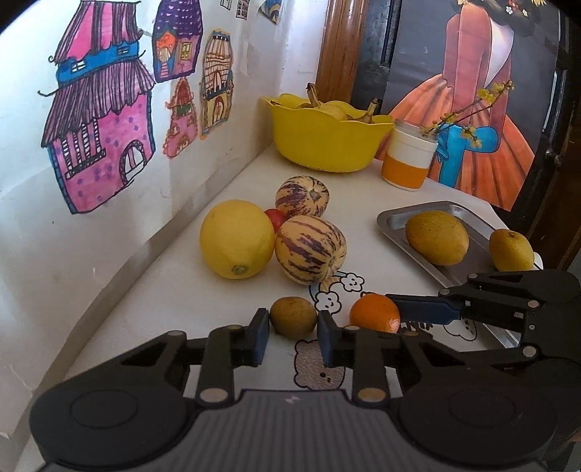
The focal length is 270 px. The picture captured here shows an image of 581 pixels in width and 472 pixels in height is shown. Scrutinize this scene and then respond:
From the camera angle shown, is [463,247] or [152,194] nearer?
[152,194]

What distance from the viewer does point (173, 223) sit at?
20.5 centimetres

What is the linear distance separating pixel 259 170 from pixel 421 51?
23.88 inches

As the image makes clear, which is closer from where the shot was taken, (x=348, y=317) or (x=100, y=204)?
(x=100, y=204)

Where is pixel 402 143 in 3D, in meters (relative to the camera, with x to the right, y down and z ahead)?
(0.173, -0.168, 0.372)

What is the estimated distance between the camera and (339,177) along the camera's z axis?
397 mm

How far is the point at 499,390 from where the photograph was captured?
4.7 centimetres

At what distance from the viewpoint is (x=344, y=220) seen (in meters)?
0.296

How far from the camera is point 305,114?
316 millimetres

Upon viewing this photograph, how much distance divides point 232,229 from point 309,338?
0.282 ft

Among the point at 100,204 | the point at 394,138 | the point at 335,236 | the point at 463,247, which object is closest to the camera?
the point at 100,204

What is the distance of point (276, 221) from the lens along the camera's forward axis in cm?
24.4

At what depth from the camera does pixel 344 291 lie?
20.7 centimetres

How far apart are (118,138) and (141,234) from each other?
0.065m

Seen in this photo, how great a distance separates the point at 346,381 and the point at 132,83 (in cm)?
21.1

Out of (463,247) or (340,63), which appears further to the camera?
(340,63)

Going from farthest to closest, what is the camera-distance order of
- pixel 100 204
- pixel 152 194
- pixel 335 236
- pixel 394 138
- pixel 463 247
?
pixel 394 138, pixel 463 247, pixel 335 236, pixel 152 194, pixel 100 204

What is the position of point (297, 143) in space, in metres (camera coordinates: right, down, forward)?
(0.008, -0.154, 0.363)

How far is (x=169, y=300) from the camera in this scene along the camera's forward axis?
163 mm

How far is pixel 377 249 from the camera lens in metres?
0.262

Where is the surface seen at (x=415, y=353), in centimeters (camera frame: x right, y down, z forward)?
(4.1, 3.4, 7.8)

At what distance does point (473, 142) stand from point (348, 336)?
1.277 ft

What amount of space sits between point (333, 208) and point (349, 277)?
11.8 cm
